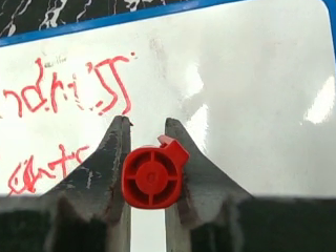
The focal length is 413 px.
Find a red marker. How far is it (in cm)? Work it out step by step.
Pixel: (154, 177)
Opposite edges: (155, 147), (155, 209)
Apparent size = 209 - 147 = 62 px
Real size ≈ 1.4 cm
Distance = focal length · real size / apparent size = 413 · 1.4 / 62 = 9.3 cm
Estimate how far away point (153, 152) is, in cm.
9.4
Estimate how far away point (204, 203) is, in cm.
7.5
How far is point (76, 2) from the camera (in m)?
0.487
